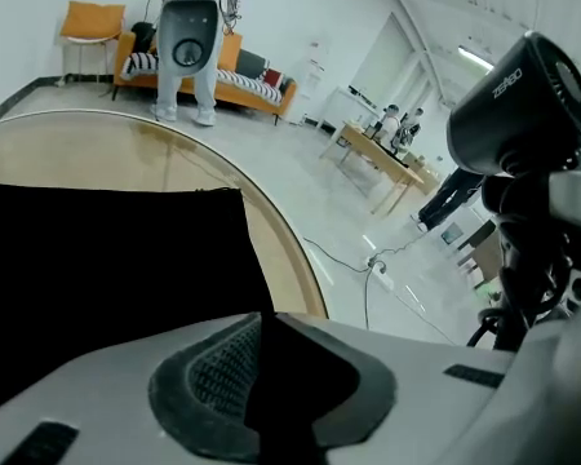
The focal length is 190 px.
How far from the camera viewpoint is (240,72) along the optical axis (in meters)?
1.744

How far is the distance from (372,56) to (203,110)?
3.404m

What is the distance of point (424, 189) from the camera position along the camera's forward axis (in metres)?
4.419

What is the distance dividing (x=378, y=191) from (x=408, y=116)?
371.6 centimetres

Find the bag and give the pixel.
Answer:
[72, 262]

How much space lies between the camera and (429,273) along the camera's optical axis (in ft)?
5.041

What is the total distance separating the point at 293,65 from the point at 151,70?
1.916 metres

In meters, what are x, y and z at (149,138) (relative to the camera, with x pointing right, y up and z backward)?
(-0.225, 0.149, -0.242)

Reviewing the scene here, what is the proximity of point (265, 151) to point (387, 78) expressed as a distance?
12.635 feet

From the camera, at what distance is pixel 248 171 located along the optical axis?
1180mm

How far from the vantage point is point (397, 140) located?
2842mm

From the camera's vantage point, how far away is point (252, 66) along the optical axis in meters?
1.781

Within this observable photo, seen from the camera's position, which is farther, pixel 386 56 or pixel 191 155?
pixel 386 56

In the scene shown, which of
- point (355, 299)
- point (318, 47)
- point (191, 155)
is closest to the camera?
point (191, 155)

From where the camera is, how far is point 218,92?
1395 millimetres

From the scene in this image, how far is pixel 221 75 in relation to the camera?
1309mm

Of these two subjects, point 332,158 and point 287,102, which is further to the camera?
point 332,158

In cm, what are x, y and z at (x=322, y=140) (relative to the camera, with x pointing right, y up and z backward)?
(49.5, 136.8, -271.2)
